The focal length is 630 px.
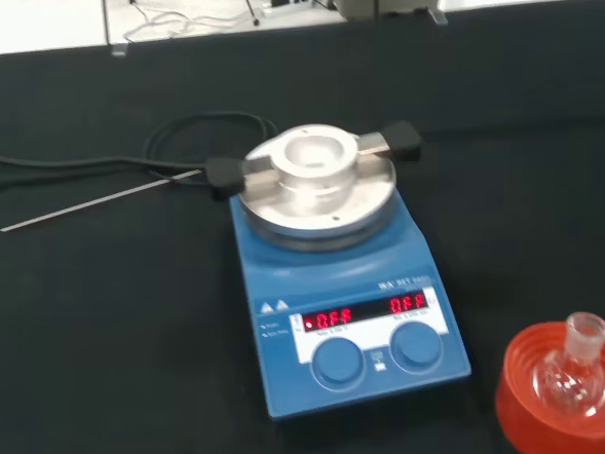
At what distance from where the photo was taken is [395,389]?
18.61 inches

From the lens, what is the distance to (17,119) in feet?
2.680

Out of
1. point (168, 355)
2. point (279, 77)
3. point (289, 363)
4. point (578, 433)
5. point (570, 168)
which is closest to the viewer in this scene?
point (578, 433)

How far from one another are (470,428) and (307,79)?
0.539 metres

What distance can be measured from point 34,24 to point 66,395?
7.999 ft

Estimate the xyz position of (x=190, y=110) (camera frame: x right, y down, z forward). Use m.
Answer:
(-0.146, -0.152, 0.818)

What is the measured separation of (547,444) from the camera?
0.429m

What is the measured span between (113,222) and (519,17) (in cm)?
68.9

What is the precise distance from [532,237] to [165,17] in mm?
2273

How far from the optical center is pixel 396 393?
1.566 feet

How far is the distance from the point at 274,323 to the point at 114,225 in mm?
253

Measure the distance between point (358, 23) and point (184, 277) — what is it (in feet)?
1.851

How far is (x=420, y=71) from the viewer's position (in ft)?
2.827

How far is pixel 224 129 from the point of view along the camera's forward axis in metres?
0.783

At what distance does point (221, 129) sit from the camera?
784 mm

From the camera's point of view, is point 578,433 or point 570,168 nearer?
point 578,433

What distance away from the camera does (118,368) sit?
1.731ft

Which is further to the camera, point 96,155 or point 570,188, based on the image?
point 96,155

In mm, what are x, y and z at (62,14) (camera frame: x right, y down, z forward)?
(-994, -880, 2622)

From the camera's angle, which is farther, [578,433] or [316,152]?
[316,152]

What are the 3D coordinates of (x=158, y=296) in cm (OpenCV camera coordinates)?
(-13.3, 6.4, 58.3)

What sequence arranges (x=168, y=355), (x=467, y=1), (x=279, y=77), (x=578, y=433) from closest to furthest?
(x=578, y=433) < (x=168, y=355) < (x=279, y=77) < (x=467, y=1)

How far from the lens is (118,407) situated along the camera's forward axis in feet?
1.643
